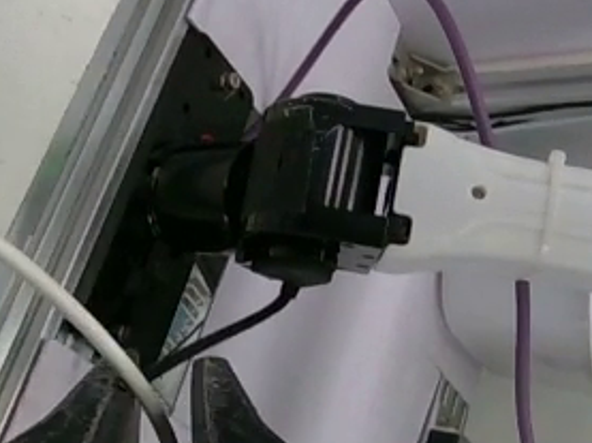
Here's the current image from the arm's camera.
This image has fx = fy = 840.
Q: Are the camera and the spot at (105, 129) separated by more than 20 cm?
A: Yep.
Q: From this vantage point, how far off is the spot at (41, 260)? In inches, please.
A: 16.3 in from the camera.
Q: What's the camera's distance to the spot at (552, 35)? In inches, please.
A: Looks like 27.8 in.
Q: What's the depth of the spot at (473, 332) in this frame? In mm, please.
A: Close to 855 mm.
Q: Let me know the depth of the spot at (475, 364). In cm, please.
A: 96.0 cm from the camera.
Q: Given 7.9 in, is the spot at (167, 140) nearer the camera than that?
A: Nope.
